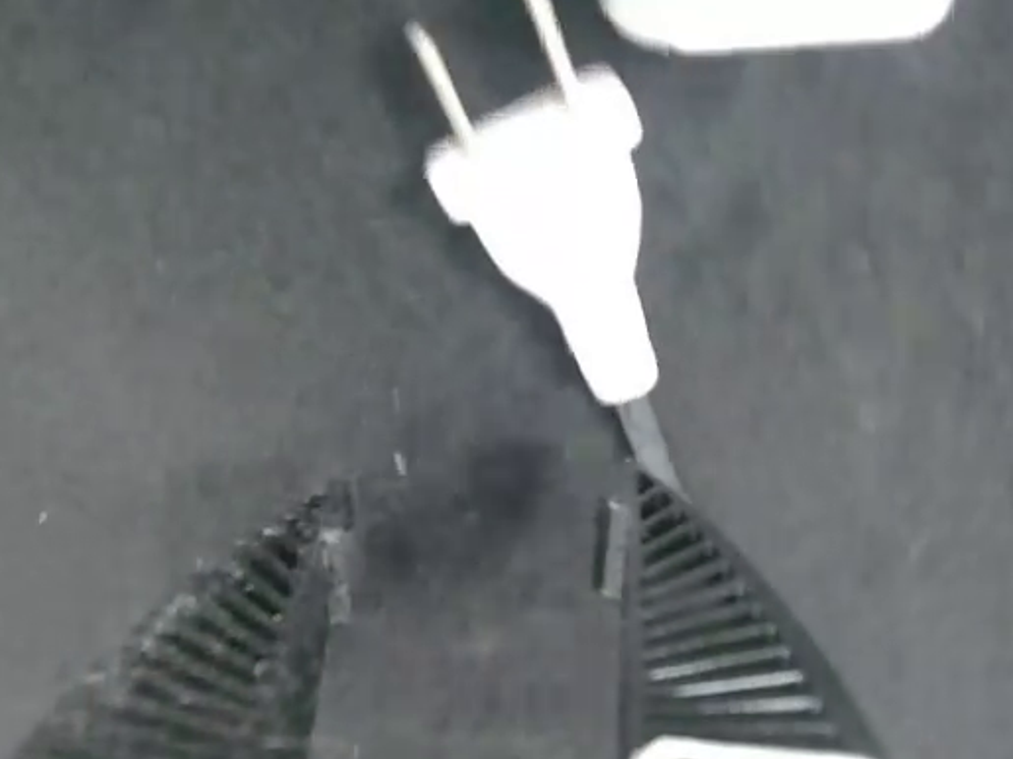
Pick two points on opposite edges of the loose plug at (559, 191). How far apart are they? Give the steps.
Real size ≈ 2.1 cm
Edge pixels: (479, 236), (634, 150)
Size in pixels = √((634 - 479)² + (236 - 150)²) = 177 px
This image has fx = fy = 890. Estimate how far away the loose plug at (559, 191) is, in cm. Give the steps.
Depth = focal length × real size / size in pixels = 890 × 2.1 / 177 = 10.6 cm
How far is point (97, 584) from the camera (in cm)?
14.2
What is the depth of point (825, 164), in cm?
11.7
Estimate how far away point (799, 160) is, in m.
0.117
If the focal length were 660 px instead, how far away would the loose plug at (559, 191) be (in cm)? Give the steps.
Depth = focal length × real size / size in pixels = 660 × 2.1 / 177 = 7.8 cm
